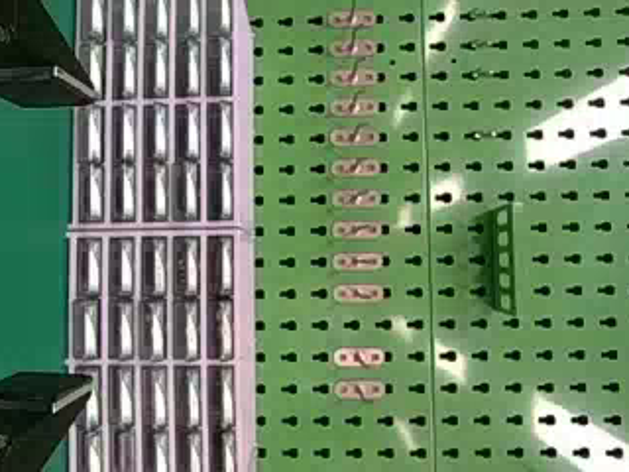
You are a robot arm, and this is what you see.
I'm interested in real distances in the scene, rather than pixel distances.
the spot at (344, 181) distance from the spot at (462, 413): 40.6 centimetres
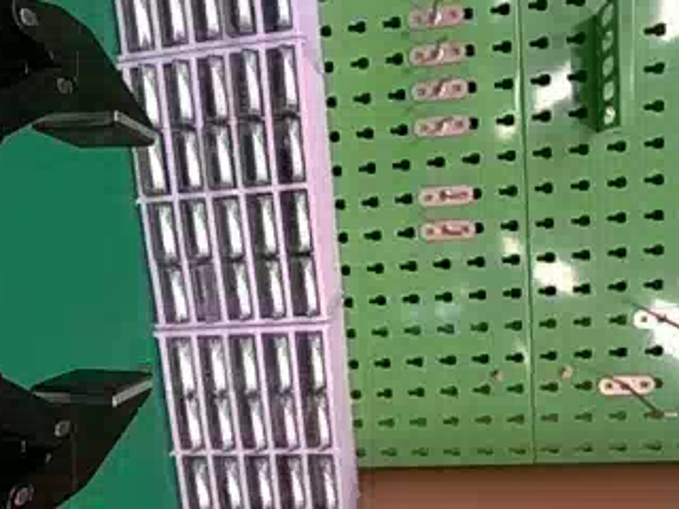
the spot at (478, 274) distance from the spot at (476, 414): 21.8 centimetres
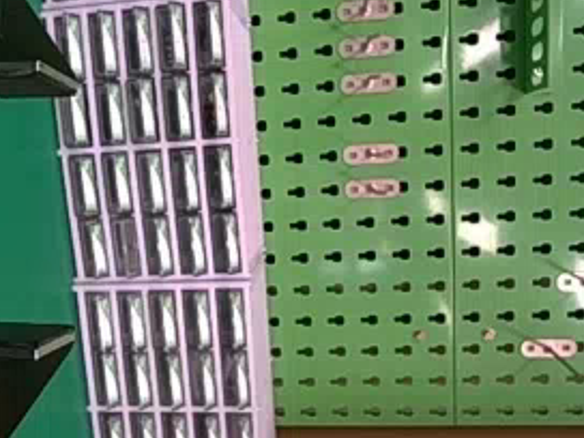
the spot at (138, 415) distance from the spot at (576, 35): 76.2 centimetres
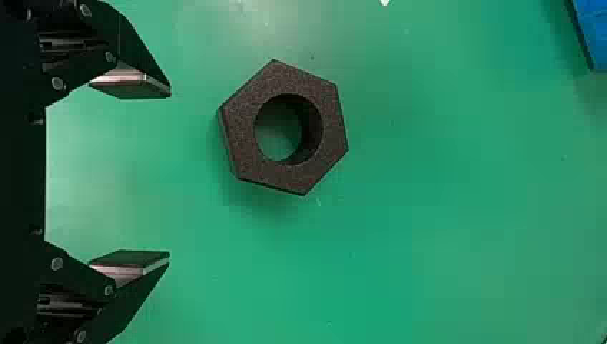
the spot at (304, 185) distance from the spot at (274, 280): 10.6 centimetres
